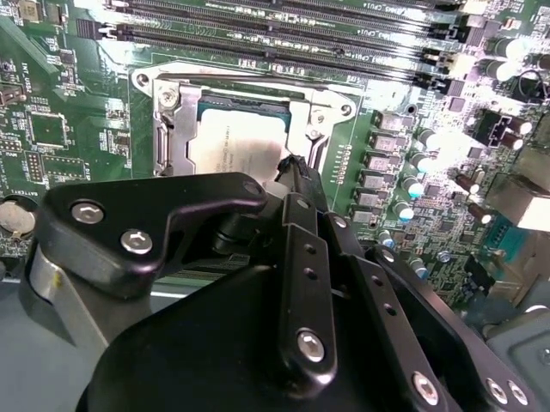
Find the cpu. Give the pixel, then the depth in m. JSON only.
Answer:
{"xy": [235, 147], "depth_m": 0.162}

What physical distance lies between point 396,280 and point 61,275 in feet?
0.309

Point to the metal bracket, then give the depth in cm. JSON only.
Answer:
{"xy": [168, 129], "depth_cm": 15.9}

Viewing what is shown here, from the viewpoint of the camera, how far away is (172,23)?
14.1cm

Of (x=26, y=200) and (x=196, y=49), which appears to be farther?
(x=26, y=200)

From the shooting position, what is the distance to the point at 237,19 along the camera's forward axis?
5.55 inches

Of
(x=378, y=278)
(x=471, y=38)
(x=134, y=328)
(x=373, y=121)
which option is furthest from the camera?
(x=373, y=121)

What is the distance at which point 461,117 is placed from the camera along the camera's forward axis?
168 mm

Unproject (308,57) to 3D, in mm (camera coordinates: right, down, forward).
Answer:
(15, -64, 150)

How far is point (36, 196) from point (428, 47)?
0.680 feet

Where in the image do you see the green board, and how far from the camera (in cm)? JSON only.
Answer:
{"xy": [52, 129], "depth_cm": 16.3}

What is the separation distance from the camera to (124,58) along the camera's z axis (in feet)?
0.489

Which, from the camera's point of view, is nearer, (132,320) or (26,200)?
(132,320)

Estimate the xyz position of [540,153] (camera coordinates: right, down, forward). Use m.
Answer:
(0.132, -0.025, 0.166)

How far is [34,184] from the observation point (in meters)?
0.176

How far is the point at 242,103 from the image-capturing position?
0.514 ft

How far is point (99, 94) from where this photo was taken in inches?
6.15

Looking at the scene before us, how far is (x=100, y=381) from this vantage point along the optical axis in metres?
0.053

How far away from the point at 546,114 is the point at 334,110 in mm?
106

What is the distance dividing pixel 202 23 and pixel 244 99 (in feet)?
0.115
